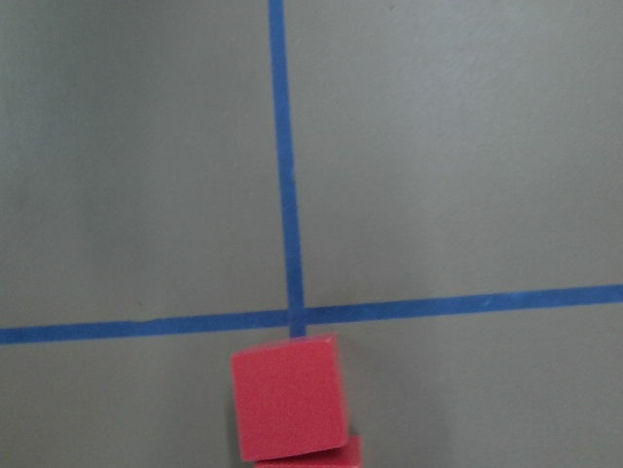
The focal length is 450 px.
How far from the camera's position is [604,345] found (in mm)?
246

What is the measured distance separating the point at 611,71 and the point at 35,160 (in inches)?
14.45

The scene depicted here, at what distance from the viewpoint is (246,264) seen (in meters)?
0.274

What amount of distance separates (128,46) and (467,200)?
0.243 metres

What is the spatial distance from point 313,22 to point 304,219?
0.422 feet

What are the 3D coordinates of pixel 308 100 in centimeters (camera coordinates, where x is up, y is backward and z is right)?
(8.3, -28.3, -0.2)

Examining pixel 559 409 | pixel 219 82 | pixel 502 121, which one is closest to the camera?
pixel 559 409

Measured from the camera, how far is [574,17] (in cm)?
27.2

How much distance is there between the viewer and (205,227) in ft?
0.918

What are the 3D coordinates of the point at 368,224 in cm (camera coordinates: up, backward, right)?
(0.5, -26.9, 3.4)

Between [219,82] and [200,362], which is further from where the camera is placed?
[219,82]

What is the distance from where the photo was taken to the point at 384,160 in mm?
273

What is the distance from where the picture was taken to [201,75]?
0.963 ft

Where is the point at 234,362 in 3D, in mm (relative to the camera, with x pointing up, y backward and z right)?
(-62, -215, -37)

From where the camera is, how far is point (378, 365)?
258 millimetres

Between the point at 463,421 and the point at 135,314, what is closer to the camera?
the point at 463,421

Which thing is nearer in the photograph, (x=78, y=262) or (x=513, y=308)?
(x=513, y=308)

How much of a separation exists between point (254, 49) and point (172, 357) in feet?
0.659

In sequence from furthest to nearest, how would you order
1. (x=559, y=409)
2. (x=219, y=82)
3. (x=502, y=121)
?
(x=219, y=82) > (x=502, y=121) > (x=559, y=409)

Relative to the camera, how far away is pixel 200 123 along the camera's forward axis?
0.949 feet

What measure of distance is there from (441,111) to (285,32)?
0.112 metres

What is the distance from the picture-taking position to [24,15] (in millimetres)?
315
